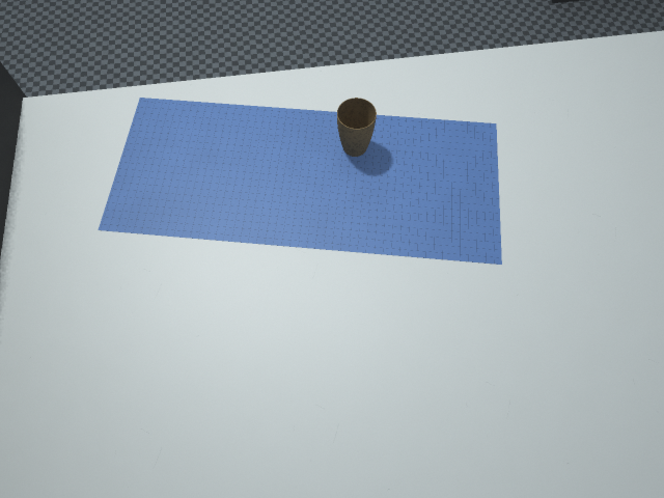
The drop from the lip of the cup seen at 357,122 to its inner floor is 8.6 centimeters.
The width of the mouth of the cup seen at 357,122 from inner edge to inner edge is 6.1 centimeters.
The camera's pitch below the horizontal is 64 deg.
